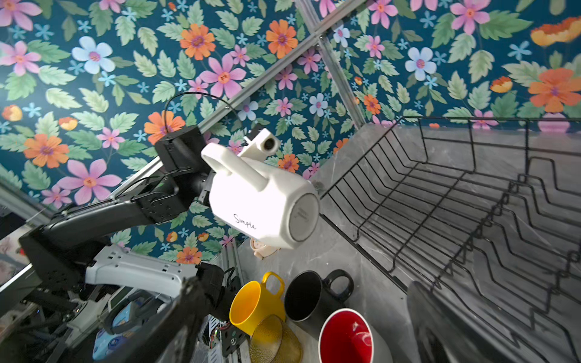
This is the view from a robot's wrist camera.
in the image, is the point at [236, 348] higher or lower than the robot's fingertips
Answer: The point at [236, 348] is lower in the image.
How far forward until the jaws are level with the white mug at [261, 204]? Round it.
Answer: Roughly 10cm ahead of the tips.
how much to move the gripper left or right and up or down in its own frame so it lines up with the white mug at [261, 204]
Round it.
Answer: In the gripper's frame, pointing the fingers straight at the white mug at [261, 204] calls for a shift of 4cm to the left and 2cm down.
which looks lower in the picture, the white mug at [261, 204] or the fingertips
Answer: The fingertips are lower in the picture.
